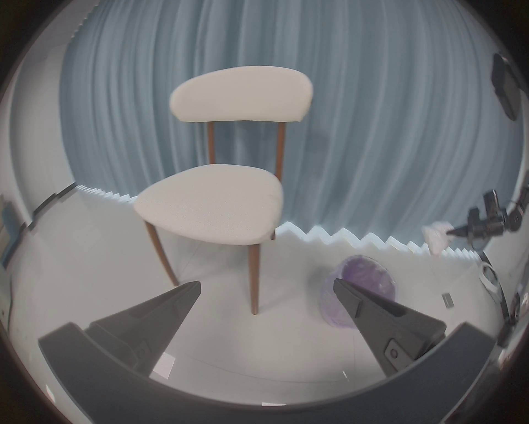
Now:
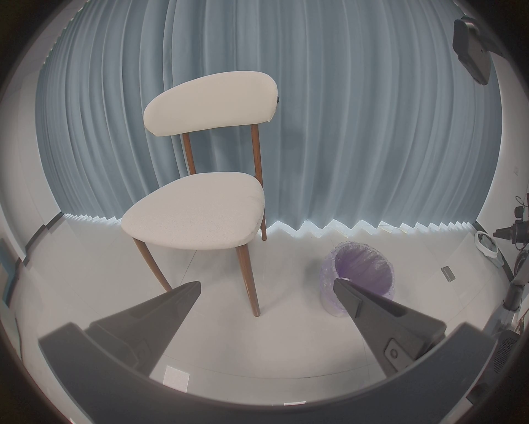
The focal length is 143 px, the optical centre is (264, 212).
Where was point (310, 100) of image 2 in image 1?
[340, 105]
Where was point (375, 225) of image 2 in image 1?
[384, 240]
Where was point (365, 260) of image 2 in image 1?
[371, 276]
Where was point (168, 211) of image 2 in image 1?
[184, 198]
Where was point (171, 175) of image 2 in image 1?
[189, 161]
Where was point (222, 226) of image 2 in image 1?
[240, 222]
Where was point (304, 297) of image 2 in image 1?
[304, 303]
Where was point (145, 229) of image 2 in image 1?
[159, 214]
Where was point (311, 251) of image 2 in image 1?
[318, 257]
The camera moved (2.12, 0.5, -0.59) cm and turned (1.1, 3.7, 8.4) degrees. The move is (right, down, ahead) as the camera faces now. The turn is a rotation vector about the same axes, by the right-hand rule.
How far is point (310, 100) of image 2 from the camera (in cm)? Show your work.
Same point in image 1: (340, 105)
Lens distortion: too large to triangulate
Depth ~ 46.9 cm
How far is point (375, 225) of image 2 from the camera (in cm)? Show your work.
Same point in image 1: (384, 240)
Lens distortion: too large to triangulate
Depth ~ 81.9 cm
